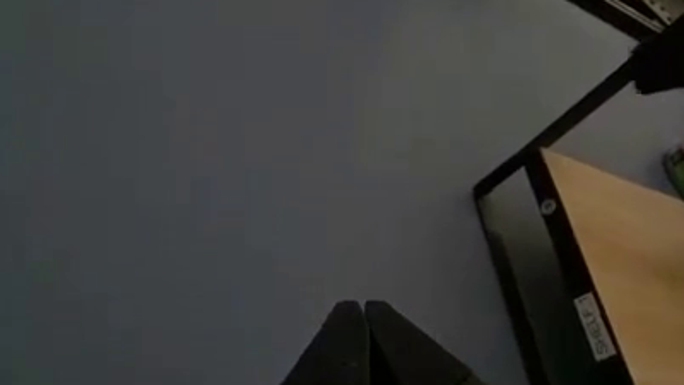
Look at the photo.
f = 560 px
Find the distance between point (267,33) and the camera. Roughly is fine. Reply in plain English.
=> Relative to the camera, point (267,33) sits at a depth of 0.28 m.
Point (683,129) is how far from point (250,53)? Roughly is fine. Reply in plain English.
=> The Euclidean distance from point (250,53) to point (683,129) measures 0.47 m.
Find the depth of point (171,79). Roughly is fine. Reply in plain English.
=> The distance between the lens and point (171,79) is 0.23 m.
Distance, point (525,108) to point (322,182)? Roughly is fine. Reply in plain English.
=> The straight-line distance between point (525,108) and point (322,182) is 0.21 m.
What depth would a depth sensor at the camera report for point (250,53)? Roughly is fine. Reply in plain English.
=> In camera coordinates, point (250,53) has a depth of 0.27 m.
